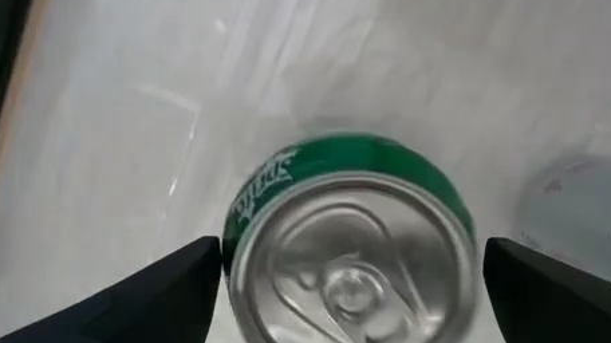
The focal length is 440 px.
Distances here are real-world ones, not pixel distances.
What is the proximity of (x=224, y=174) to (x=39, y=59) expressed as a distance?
0.343ft

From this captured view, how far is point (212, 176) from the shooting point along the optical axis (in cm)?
21.5

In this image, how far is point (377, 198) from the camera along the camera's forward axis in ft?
0.30

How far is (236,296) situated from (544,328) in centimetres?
6.2

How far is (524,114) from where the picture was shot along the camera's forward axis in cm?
20.2

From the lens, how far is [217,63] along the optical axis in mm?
205

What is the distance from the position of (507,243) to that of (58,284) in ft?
0.74

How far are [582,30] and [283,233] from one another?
0.18 metres

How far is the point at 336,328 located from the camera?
0.10 m

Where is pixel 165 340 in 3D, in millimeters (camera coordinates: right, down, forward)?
(-25, 30, 76)

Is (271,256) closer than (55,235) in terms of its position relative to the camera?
Yes

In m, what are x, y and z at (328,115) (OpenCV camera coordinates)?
(0.011, -0.026, 0.206)

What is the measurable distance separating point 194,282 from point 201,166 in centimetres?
13.2

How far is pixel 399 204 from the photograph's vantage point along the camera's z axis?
9.3 cm

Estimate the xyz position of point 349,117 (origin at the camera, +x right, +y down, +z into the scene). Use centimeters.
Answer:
(2.0, -2.5, 20.6)

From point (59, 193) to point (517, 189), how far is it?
0.23 m

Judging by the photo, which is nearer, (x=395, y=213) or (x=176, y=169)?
(x=395, y=213)

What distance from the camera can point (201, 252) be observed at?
9.3 centimetres

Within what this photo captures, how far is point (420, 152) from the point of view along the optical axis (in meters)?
0.21

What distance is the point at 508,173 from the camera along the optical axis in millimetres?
205

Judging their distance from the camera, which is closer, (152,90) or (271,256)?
(271,256)
